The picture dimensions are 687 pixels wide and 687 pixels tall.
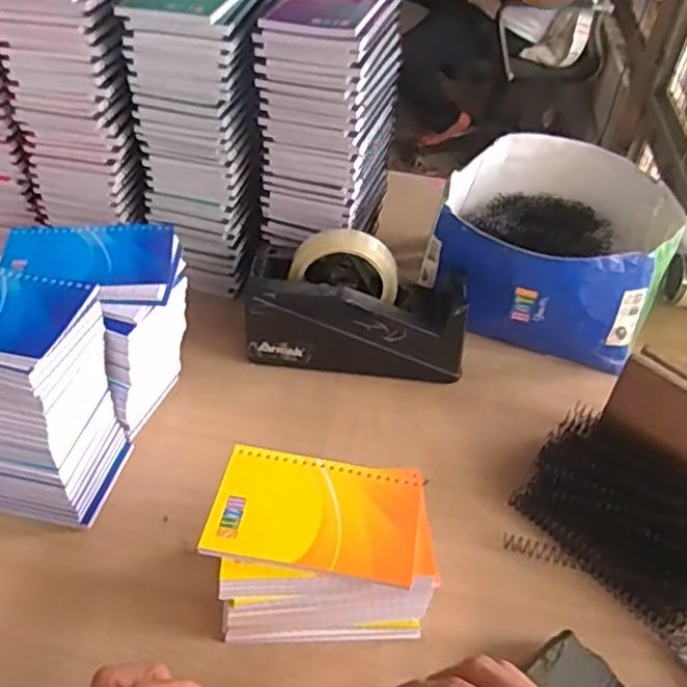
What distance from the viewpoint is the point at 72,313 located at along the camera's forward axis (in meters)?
0.467

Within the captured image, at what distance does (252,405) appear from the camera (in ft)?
2.081

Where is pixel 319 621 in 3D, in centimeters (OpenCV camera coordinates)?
(-1.7, 19.0, 46.0)

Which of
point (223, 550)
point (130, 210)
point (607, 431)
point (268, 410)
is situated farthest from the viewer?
point (130, 210)

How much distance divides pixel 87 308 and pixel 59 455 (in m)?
0.108

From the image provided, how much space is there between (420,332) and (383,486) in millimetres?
201

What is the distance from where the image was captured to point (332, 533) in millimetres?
430

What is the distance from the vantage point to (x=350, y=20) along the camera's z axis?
55.3 centimetres

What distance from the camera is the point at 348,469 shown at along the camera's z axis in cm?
47.2

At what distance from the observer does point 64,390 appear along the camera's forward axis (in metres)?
0.474

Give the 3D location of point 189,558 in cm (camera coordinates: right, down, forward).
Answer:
(-11.7, 16.3, 50.9)

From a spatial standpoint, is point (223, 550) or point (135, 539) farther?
point (135, 539)

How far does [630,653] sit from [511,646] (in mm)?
87

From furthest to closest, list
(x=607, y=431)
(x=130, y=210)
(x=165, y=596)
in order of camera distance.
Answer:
(x=130, y=210) → (x=607, y=431) → (x=165, y=596)

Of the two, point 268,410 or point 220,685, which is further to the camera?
point 268,410

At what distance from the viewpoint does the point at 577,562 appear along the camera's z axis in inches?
20.62

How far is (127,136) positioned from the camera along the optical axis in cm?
65.7

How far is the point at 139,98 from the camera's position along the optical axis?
24.46 inches

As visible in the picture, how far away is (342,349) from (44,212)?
14.17 inches

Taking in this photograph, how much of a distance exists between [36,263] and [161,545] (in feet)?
0.833

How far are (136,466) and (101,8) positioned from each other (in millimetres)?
397

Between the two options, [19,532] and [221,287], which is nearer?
[19,532]

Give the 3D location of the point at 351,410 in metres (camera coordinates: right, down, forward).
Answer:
(0.007, 0.064, 0.637)
